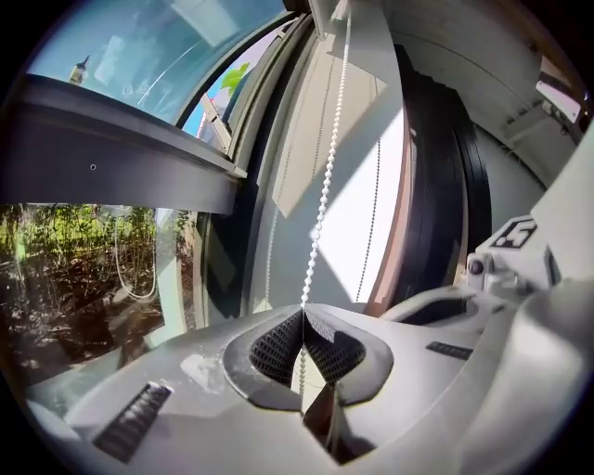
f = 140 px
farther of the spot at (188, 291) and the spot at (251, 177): the spot at (188, 291)
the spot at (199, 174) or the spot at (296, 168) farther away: the spot at (296, 168)
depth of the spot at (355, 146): 22.5 centimeters
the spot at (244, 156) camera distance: 22.4 centimeters
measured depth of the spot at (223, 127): 24.1 centimeters
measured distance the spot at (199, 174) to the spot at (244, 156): 9.4 centimeters
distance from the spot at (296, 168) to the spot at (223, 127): 19.6 centimeters
